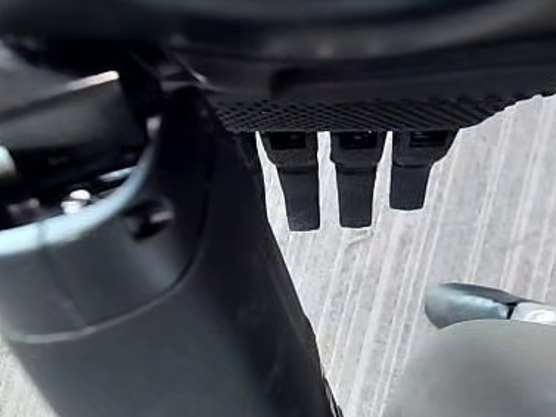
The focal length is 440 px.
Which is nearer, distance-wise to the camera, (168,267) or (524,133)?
(168,267)

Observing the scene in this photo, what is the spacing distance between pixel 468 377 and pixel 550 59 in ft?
0.275

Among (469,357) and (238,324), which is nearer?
(238,324)

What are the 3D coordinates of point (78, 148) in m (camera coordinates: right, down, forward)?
(-0.023, -0.007, 0.055)

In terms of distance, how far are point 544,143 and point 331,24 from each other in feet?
1.974

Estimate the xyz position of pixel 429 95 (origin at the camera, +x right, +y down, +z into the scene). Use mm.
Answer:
(25, -18, 69)

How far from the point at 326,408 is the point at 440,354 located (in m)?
0.062

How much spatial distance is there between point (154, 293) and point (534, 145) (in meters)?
0.613

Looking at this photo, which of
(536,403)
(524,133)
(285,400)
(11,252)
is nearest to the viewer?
(11,252)

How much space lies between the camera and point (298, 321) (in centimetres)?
7.8

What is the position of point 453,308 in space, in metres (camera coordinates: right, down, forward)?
(0.220, 0.127, 0.544)

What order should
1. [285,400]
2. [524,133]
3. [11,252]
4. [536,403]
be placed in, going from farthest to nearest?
[524,133], [536,403], [285,400], [11,252]

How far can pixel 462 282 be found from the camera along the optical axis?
1.891 feet

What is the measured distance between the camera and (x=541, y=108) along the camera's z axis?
0.547 metres

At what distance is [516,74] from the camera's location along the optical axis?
6.3 centimetres

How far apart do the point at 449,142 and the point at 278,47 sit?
88 mm

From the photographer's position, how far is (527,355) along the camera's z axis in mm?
116

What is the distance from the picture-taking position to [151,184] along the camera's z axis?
51 mm

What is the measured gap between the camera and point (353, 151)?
12.9 centimetres

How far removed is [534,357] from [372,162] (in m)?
0.070

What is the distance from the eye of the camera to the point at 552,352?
0.120 m

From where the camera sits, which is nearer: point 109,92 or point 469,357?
point 109,92

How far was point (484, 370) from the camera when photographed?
0.113 meters
